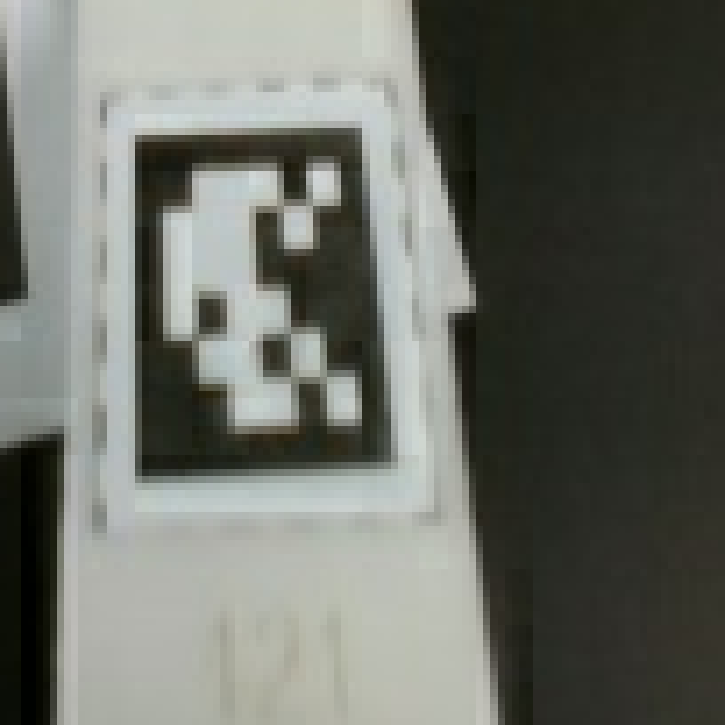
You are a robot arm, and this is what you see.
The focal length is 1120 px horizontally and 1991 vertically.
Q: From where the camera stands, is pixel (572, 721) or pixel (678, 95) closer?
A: pixel (572, 721)
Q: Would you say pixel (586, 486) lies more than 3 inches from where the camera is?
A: yes
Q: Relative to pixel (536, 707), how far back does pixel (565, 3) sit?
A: 1.4 inches
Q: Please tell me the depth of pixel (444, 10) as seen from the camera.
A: 5.8 inches
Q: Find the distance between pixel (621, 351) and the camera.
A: 5.2 inches
